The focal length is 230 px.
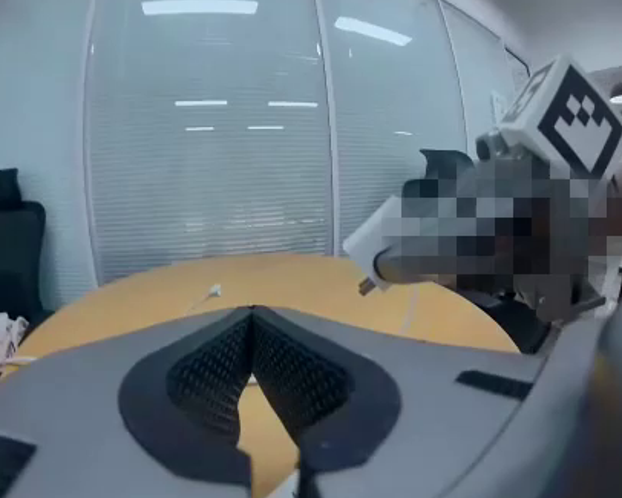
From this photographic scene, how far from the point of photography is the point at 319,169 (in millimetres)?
984

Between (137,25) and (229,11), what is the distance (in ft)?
1.346

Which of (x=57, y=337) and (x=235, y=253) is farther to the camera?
(x=235, y=253)

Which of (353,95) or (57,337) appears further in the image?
(353,95)

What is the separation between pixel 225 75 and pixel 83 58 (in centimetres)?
63.2

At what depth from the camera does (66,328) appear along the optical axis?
12.88 inches

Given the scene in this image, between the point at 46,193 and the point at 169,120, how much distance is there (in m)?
0.625

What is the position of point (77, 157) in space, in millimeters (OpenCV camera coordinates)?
(-888, -315, 549)

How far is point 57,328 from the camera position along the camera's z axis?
316 millimetres

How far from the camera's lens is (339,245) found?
3.676 ft

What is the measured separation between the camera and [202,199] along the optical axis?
0.818m

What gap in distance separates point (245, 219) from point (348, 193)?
49.0cm

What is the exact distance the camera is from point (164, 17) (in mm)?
508

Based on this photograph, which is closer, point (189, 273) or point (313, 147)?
point (189, 273)

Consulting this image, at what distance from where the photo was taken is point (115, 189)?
25.98 inches

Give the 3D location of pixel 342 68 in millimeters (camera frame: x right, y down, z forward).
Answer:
(194, -827, 897)

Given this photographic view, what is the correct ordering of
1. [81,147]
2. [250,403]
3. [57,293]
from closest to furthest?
[250,403] → [81,147] → [57,293]

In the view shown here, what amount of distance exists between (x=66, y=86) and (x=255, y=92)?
81.8cm

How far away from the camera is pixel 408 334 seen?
0.440m

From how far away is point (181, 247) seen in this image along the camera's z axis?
83.8 centimetres

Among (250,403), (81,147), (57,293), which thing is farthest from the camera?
(57,293)

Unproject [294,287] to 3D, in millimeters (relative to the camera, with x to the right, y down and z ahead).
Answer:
(-43, 108, 662)

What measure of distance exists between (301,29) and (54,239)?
4.800ft
